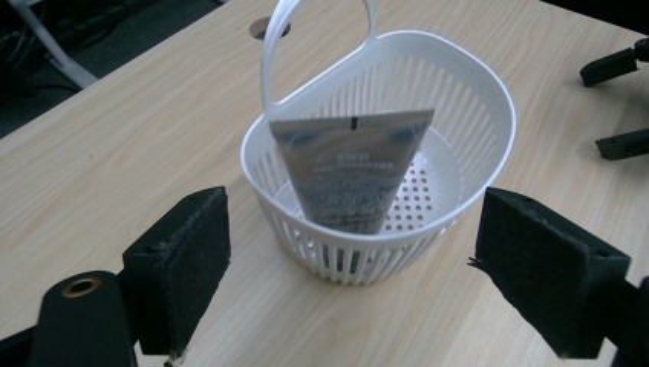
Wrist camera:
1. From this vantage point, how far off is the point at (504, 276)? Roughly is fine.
Roughly 0.09 meters
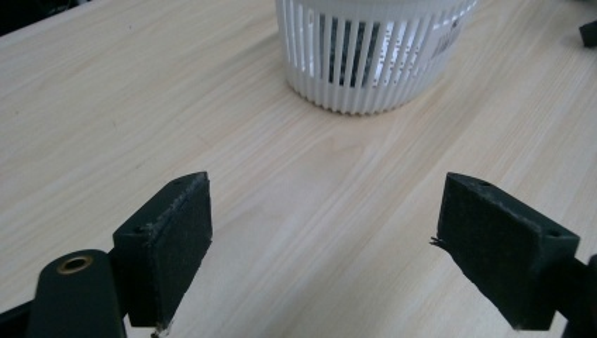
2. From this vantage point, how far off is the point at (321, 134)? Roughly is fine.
Roughly 0.24 meters
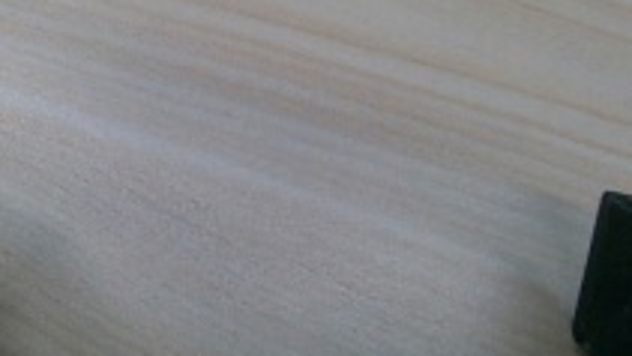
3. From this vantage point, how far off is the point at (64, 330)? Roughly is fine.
Roughly 0.10 meters
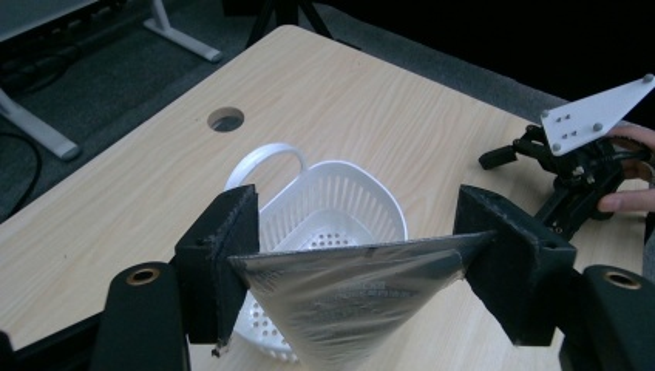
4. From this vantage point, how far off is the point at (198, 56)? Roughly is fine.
Roughly 1.55 meters
